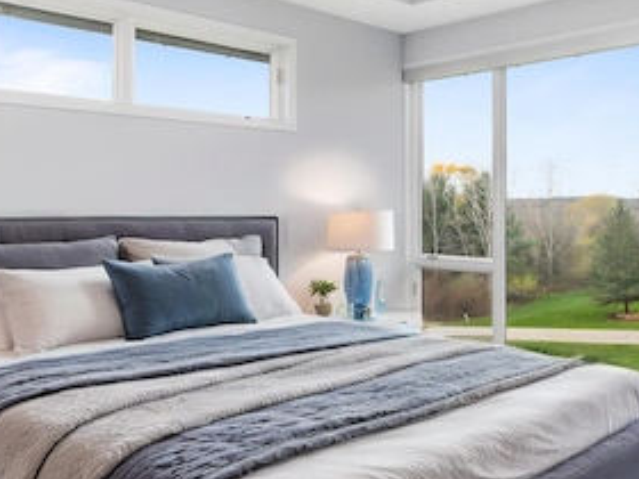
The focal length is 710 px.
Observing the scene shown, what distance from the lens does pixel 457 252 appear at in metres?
5.37

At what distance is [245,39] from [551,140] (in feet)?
7.18

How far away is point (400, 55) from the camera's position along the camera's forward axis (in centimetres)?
550

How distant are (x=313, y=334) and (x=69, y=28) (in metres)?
2.19

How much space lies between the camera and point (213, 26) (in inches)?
172

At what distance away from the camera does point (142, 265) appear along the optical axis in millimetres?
3288

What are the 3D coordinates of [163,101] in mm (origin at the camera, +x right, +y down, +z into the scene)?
(-902, -812, 4225)

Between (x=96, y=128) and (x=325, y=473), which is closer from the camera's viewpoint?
(x=325, y=473)

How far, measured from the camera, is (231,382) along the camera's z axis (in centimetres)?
235

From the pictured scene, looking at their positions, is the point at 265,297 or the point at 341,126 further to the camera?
the point at 341,126

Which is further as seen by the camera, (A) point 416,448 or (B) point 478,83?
(B) point 478,83

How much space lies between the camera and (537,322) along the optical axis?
5.04m

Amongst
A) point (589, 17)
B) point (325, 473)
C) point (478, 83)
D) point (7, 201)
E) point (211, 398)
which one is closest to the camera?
point (325, 473)

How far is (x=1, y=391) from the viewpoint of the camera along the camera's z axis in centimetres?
227

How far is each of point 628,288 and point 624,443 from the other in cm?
249

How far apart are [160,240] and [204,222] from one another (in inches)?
12.9

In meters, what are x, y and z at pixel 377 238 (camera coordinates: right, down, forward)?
(0.39, -0.01, 4.65)

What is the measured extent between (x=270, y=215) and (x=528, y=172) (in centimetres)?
186

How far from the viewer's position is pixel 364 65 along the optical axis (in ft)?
17.1

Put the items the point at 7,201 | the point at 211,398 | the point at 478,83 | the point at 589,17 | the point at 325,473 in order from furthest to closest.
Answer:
the point at 478,83, the point at 589,17, the point at 7,201, the point at 211,398, the point at 325,473

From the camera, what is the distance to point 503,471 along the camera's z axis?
196 cm

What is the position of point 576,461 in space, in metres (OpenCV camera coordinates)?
(0.80, 0.69, 2.17)

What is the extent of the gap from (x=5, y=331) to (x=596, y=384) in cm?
232
